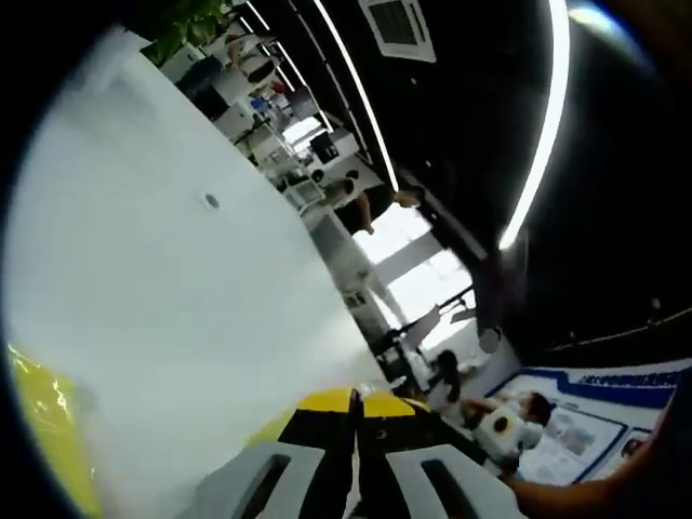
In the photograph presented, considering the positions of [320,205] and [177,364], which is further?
[320,205]

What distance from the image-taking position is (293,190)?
9.355 feet

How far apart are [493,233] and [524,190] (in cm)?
178.0

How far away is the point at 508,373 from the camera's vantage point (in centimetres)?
339.0

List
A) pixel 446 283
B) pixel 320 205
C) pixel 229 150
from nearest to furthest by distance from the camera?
pixel 229 150
pixel 320 205
pixel 446 283

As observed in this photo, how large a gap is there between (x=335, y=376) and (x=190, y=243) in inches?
15.21

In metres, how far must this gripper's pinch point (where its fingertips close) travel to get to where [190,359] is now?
0.178

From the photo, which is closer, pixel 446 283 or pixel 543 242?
pixel 543 242

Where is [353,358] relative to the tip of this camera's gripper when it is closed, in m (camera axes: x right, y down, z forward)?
(-0.011, 0.175, 0.522)

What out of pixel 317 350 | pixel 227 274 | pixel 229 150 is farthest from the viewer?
pixel 229 150

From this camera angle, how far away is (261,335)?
1.058 feet

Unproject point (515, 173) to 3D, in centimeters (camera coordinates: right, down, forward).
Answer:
(172.0, -117.8, 185.8)

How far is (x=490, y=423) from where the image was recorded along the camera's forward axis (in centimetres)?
22.6

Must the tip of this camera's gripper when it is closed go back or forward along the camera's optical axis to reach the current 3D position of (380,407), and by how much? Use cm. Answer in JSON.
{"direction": "back", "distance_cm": 3.8}

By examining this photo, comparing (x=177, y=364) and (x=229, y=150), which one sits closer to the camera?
(x=177, y=364)

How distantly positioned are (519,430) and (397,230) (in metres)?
5.225

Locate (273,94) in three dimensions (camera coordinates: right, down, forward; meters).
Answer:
(-2.307, -5.099, 4.369)

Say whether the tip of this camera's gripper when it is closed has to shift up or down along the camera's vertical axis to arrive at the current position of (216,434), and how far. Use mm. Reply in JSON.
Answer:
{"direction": "down", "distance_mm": 92}

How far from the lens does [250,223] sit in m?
0.525

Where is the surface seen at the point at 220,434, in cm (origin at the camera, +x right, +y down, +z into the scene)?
(-13.0, 14.5, 15.2)

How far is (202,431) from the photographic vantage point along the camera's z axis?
0.446 ft

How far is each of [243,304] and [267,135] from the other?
15.174ft

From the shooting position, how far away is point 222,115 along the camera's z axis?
1.780m

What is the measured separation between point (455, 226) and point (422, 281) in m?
1.389

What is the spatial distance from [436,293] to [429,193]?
81.52 inches

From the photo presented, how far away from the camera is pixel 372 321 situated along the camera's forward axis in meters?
2.269

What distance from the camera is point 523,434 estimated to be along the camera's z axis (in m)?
0.183
